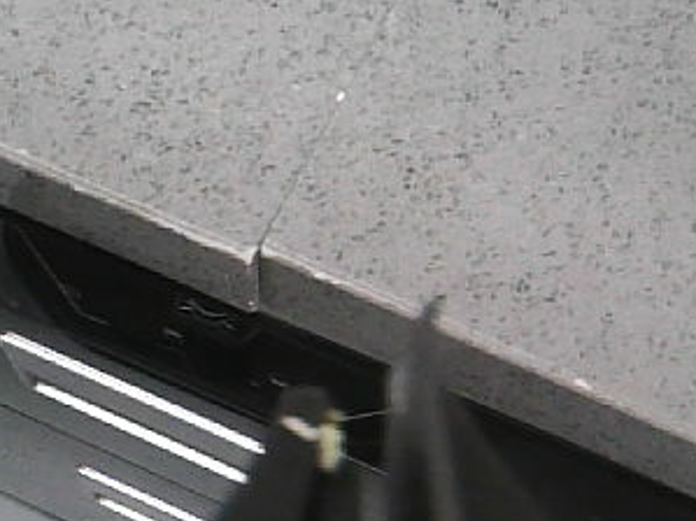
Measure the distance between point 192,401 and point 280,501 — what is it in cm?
46.6

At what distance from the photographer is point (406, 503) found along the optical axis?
9.5cm

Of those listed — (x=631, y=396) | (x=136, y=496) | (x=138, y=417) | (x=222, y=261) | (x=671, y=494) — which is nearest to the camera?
(x=631, y=396)

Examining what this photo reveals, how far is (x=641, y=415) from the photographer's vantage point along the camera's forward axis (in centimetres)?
30.8

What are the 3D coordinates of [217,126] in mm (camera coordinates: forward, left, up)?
(342, 39, 40)

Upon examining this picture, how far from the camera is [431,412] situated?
0.344 feet

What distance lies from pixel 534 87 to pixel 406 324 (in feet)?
0.288

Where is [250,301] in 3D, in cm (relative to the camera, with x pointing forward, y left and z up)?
(34.9, 3.0, -1.2)

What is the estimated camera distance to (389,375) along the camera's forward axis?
396 mm

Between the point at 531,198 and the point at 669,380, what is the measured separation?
2.50 inches

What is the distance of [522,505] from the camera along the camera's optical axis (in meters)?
0.090

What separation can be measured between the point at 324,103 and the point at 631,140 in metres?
0.094

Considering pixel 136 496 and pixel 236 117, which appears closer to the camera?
pixel 236 117

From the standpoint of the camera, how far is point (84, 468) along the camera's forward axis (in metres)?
0.817

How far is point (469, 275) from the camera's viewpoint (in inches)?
12.75

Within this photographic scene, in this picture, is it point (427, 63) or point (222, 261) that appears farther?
point (427, 63)

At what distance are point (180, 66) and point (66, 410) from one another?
0.383 meters

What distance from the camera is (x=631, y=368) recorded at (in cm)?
31.4

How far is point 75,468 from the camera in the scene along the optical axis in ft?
2.742

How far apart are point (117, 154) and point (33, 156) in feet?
0.080

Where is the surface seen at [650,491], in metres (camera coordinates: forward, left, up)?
(0.395, -0.101, -0.077)

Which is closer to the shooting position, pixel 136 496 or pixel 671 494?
pixel 671 494

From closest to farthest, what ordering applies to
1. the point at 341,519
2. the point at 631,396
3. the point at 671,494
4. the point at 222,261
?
the point at 341,519
the point at 631,396
the point at 222,261
the point at 671,494
